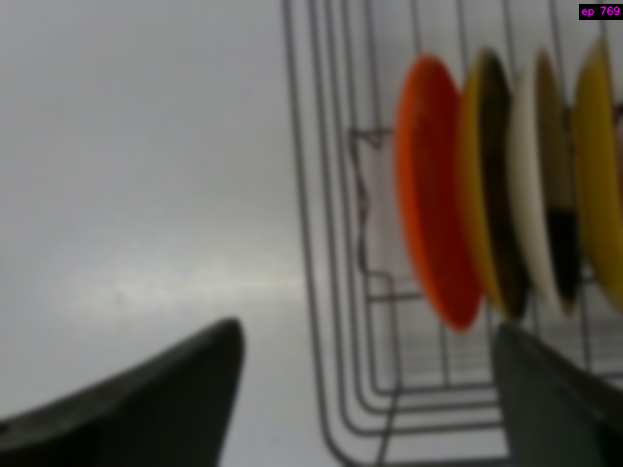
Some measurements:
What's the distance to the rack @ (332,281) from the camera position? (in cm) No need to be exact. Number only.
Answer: 39
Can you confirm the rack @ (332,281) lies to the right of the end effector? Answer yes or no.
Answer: no
